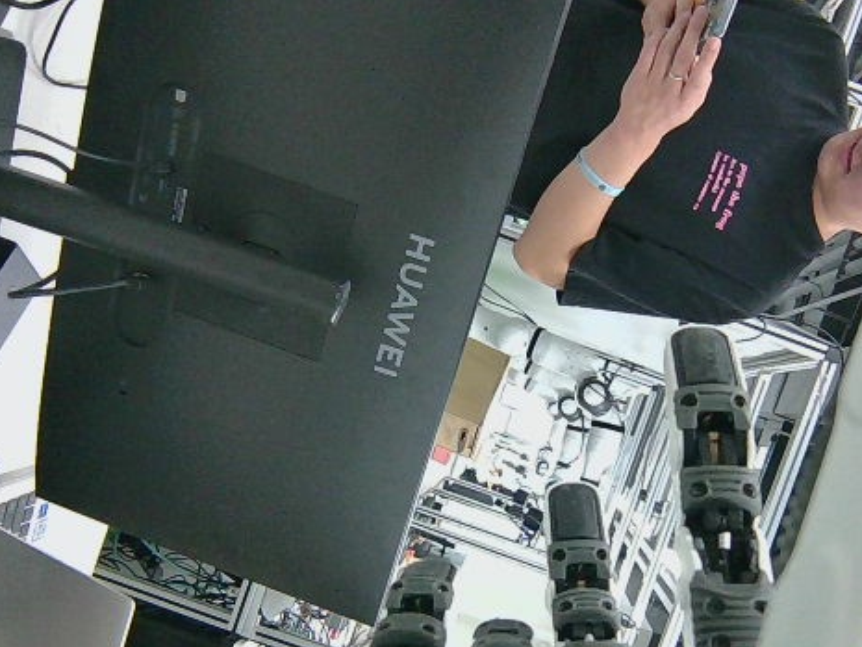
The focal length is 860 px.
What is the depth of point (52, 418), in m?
0.69
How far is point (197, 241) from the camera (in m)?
0.55
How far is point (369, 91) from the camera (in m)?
0.59
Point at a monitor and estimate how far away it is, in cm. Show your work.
Pixel: (343, 136)
Edge pixels: (103, 197), (473, 311)
Apparent size = sqrt((473 - 103)^2 + (311 - 197)^2) = 387 px
True size ≈ 25.5 cm
Distance from the camera = focal length * true size / apparent size = 860 * 25.5 / 387 = 56.7 cm
